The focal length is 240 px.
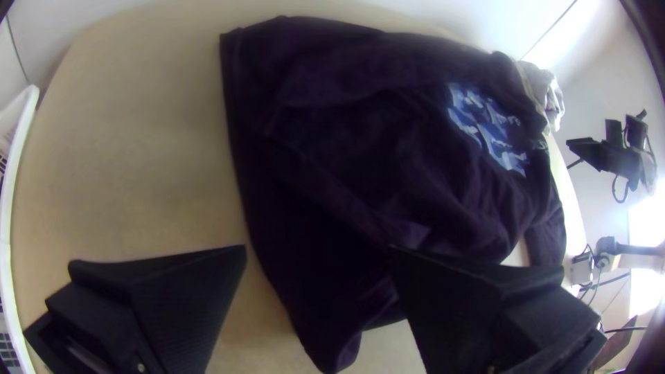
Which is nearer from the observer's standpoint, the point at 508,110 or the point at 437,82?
the point at 437,82

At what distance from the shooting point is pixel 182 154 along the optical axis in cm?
16.8

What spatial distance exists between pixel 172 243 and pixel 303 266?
0.094 meters

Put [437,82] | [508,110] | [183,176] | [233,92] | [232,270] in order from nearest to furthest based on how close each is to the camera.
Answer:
[232,270] < [183,176] < [233,92] < [437,82] < [508,110]

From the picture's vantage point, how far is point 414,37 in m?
0.297

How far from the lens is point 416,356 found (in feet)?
0.505

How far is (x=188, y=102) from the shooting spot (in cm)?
18.6

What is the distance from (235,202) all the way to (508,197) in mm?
296

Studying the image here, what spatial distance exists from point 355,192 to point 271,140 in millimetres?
74

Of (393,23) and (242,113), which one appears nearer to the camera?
(242,113)

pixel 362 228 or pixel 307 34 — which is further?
pixel 307 34

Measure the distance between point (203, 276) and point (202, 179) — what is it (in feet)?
0.374

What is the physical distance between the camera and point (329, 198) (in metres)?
0.158

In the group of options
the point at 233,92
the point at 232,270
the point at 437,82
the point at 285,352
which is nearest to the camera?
the point at 232,270

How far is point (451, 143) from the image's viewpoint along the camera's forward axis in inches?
8.70

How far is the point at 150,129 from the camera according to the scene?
16.8 cm

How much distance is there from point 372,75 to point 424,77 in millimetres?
102

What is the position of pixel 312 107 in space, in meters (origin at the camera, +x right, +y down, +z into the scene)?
(-0.003, -0.071, 0.194)

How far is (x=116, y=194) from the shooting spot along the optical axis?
0.141 meters

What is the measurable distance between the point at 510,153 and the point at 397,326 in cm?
32.5

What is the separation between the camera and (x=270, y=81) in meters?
0.186

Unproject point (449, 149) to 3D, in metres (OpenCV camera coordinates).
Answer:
(0.138, -0.044, 0.218)

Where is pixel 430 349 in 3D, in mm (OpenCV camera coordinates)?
(42, 58, 66)
